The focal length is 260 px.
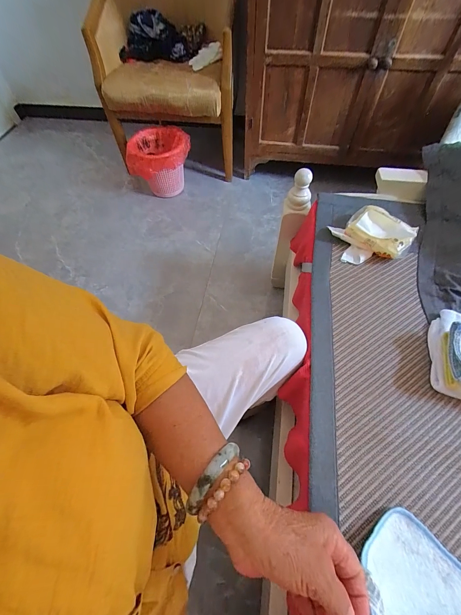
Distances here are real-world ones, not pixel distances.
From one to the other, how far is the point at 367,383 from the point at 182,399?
324 millimetres

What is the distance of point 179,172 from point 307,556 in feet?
4.733

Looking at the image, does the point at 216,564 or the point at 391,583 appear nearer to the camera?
the point at 391,583

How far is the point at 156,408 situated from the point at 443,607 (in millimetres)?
384

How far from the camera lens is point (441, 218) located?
0.594 m

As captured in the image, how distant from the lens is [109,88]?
1.171 metres

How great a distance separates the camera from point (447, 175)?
2.054 feet

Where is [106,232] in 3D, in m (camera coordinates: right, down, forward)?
(-0.590, -0.360, 1.259)

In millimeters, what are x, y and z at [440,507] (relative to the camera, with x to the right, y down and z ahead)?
(284, 270, 356)

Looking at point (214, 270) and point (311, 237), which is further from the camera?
point (214, 270)

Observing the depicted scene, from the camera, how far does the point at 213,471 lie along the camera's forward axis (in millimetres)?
241

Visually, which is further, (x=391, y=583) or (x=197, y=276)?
(x=197, y=276)

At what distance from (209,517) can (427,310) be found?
1.690 ft

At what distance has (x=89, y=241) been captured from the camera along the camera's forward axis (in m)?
1.244

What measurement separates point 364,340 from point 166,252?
0.903m

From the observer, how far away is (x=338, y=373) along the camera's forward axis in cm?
44.9

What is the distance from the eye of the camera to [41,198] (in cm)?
144.5

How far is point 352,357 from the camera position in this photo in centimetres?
46.5

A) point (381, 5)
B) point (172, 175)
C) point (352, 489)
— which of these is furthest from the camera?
point (172, 175)

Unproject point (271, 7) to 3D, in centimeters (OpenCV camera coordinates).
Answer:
(13.0, -95.3, 83.7)

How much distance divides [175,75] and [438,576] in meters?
1.669

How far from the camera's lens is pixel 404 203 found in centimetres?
66.5

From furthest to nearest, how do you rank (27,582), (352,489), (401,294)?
(401,294) → (352,489) → (27,582)
